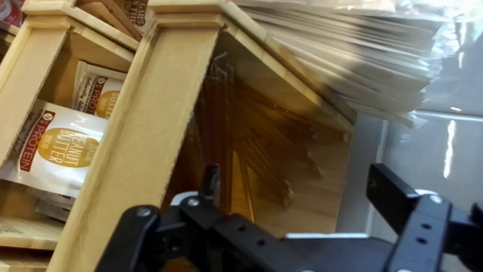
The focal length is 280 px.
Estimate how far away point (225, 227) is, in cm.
9.1
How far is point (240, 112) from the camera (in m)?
0.21
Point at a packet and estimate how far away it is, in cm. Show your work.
Location: (47, 163)
Edges: (36, 188), (69, 108)
Size in the image = √((69 − 36)² + (188 − 108)²) = 87 px
Real size ≈ 6.8 cm
Depth = focal length × real size / size in the image = 280 × 6.8 / 87 = 21.9 cm
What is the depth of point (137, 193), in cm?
13.8
